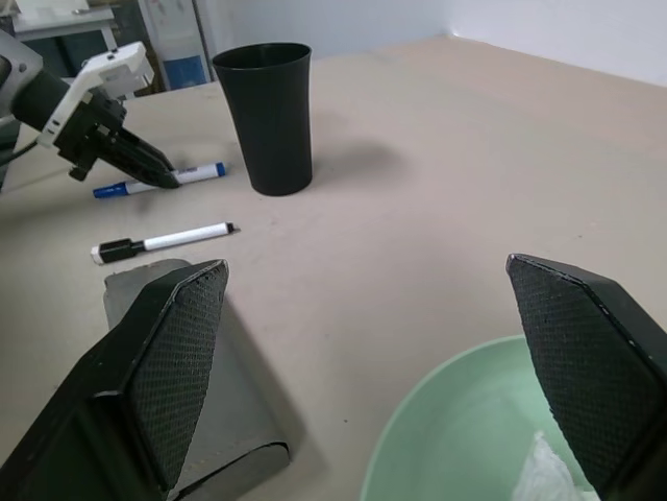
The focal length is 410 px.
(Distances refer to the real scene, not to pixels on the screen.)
Give me the direct distance from point (462, 31) to point (138, 200). 69.0 centimetres
Depth to point (607, 426), please. It's 6.4 centimetres away.
Depth estimate for point (341, 483), please. Roughly 17.4 centimetres from the viewpoint.
